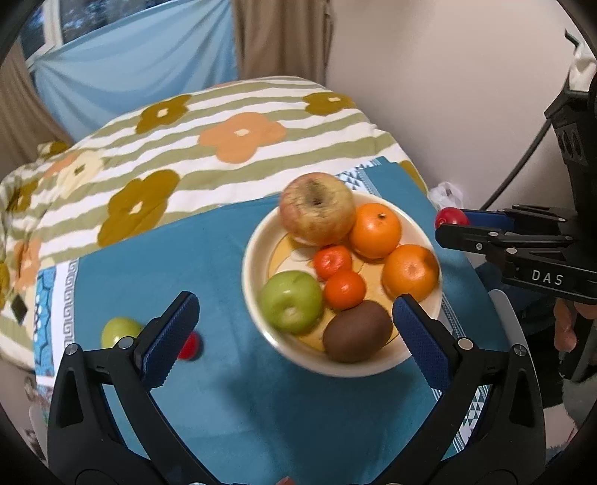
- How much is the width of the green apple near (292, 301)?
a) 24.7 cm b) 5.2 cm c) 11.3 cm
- b)
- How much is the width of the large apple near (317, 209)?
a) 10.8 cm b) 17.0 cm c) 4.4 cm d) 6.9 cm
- d)
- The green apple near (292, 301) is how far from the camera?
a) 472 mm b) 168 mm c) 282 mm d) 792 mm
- b)
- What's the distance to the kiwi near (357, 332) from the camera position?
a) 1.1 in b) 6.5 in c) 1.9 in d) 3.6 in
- b)
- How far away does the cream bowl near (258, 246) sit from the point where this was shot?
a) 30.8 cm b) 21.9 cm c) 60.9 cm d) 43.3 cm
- b)
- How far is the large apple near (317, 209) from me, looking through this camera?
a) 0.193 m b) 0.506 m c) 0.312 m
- a)
